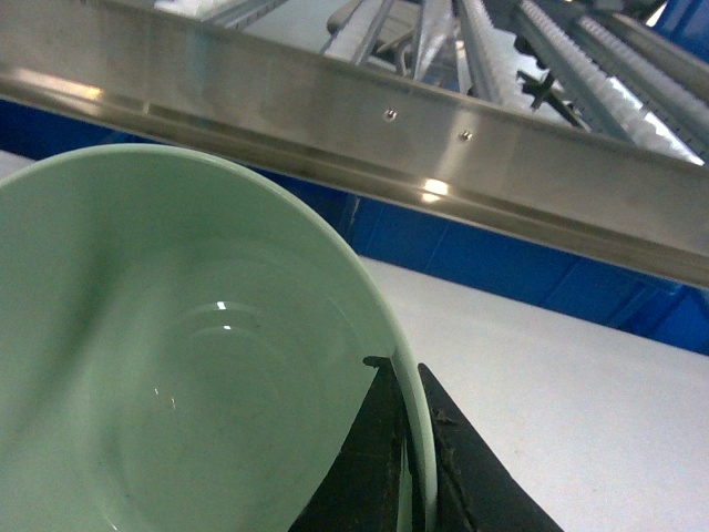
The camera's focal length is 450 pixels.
camera-to-spot at pixel (90, 98) distance	34.7 centimetres.
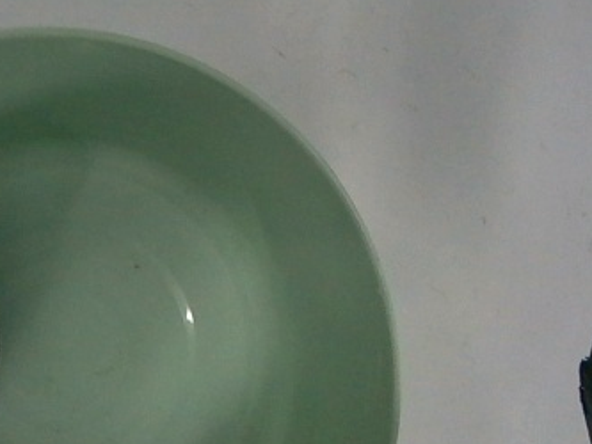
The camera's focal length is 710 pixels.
camera-to-spot at pixel (264, 34) distance	16.8 centimetres.
